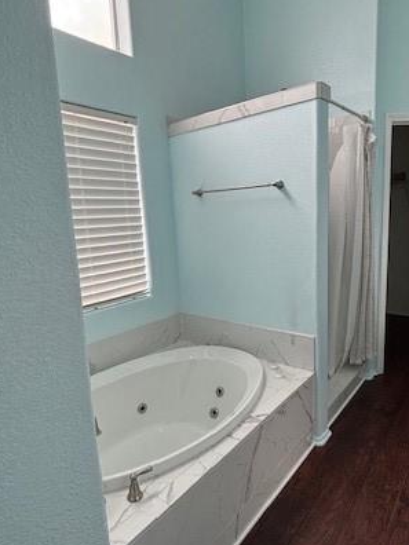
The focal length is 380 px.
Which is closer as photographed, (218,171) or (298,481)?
(298,481)

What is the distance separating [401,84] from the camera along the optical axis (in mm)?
2610

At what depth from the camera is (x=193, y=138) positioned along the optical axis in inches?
93.7

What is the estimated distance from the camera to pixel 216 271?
245cm

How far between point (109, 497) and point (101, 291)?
1190 mm

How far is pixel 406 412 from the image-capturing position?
2394mm

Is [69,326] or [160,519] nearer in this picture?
[69,326]

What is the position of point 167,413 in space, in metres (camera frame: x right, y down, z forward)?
(-0.22, 0.85, 2.26)

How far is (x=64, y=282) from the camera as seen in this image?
0.67 m

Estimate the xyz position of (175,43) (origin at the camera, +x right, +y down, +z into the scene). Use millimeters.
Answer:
(-185, -1503, 2495)

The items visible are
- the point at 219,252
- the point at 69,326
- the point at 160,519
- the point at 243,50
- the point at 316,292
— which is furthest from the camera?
the point at 243,50

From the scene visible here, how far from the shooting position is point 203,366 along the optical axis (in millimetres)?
2304

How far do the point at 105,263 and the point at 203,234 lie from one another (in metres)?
0.66

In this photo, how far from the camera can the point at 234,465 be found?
1.46 m

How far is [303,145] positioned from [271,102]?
302 mm

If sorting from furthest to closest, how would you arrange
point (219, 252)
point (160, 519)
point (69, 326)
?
1. point (219, 252)
2. point (160, 519)
3. point (69, 326)

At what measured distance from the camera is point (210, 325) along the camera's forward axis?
100 inches

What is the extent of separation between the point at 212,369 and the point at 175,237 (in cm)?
94

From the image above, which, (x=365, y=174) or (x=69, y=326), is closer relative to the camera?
(x=69, y=326)

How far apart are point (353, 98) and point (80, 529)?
111 inches

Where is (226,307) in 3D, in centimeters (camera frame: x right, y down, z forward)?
(15, 23, 245)

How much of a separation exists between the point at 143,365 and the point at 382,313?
5.91ft

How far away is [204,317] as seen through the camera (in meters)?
2.57
